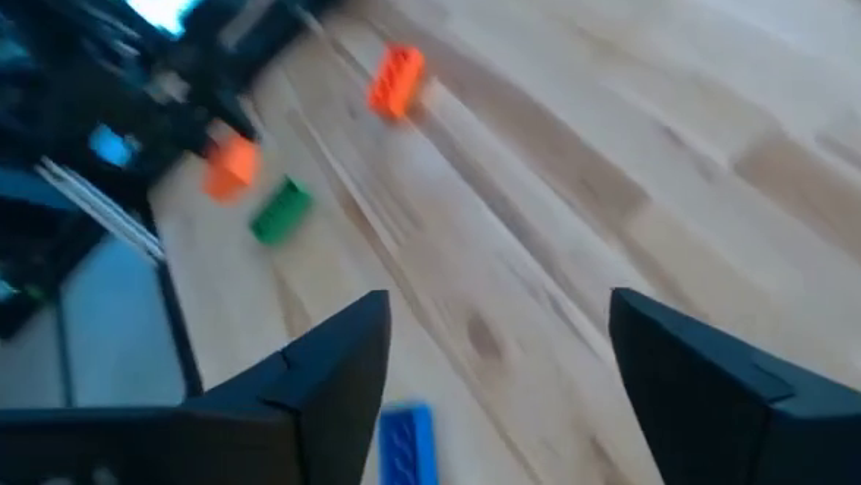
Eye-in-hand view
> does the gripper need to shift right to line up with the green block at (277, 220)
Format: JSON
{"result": false}
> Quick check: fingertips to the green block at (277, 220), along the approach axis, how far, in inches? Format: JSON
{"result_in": 12.9}
